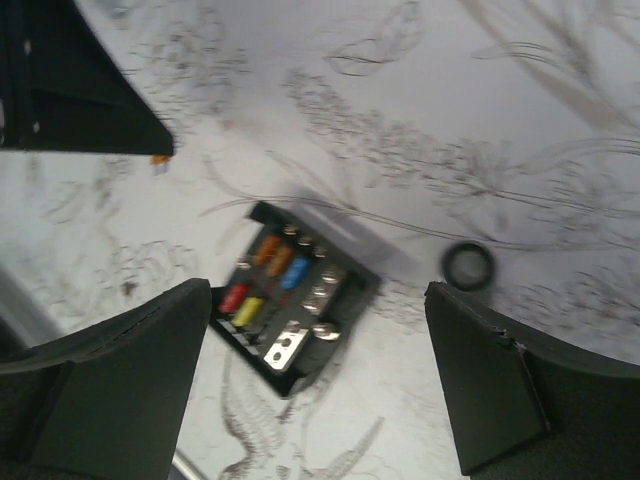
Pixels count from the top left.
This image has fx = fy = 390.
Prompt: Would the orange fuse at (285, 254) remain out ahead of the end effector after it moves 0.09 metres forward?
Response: Nope

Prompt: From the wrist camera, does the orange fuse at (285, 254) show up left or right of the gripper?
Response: Left

